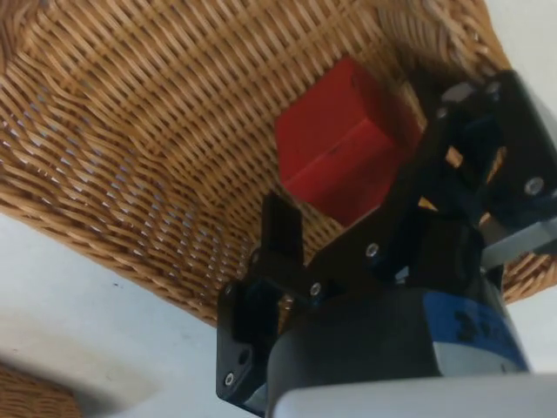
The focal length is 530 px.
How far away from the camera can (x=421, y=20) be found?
0.199 metres

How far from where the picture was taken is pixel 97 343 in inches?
17.13

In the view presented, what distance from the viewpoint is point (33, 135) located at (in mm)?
234

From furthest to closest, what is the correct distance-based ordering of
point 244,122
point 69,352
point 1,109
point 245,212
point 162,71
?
point 69,352 > point 245,212 > point 244,122 > point 162,71 > point 1,109

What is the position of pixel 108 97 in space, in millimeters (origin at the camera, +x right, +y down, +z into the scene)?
(-81, -57, 251)

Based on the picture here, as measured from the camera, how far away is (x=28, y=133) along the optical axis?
233mm

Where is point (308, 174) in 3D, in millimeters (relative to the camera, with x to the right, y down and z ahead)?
(12, -18, 218)

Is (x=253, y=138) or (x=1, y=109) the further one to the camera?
(x=253, y=138)

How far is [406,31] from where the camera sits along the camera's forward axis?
0.713 feet

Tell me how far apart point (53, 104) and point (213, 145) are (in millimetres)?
78

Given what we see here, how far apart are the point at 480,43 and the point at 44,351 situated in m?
0.402

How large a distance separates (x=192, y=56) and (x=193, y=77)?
11mm

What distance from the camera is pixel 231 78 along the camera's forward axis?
25.0cm

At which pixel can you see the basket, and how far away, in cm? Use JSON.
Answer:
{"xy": [130, 131], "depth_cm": 26.7}

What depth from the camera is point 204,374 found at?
1.611 ft

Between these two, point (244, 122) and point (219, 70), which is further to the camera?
point (244, 122)

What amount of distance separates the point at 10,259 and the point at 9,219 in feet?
0.130

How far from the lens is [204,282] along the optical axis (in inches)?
11.76
